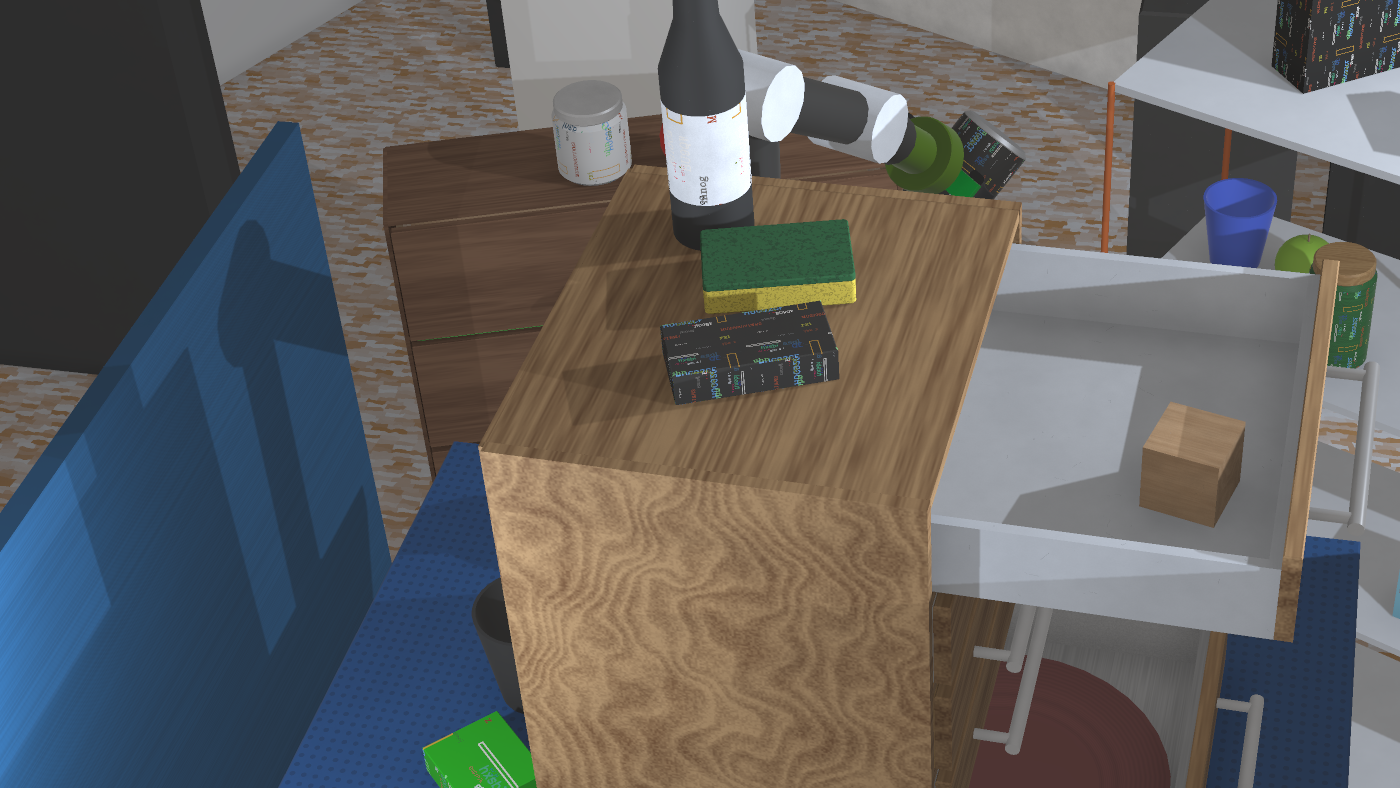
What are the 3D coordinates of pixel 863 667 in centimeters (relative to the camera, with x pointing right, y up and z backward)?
(10.9, -18.3, -156.2)

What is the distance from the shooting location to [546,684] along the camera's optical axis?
1.664 meters

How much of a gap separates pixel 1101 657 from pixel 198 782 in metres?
0.770

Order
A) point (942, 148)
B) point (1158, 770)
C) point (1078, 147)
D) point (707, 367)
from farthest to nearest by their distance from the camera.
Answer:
point (1078, 147)
point (942, 148)
point (1158, 770)
point (707, 367)

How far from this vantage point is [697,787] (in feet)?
5.542

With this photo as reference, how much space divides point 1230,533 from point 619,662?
16.78 inches

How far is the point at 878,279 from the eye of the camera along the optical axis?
1651 millimetres

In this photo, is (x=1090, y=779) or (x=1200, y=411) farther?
(x=1090, y=779)

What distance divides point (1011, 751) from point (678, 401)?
38.2 centimetres

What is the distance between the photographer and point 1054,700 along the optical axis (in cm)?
188.6

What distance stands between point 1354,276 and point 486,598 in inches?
44.07

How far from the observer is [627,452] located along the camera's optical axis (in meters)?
1.523

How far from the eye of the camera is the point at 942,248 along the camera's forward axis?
167.5cm

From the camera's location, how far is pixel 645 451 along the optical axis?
1.523 m

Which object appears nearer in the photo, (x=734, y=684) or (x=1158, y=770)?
(x=734, y=684)

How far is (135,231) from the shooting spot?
3637 millimetres

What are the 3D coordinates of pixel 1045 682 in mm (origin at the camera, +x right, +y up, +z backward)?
(281, -235, -1900)

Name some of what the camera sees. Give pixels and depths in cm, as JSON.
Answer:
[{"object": "sponge", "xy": [777, 266], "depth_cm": 162.8}]
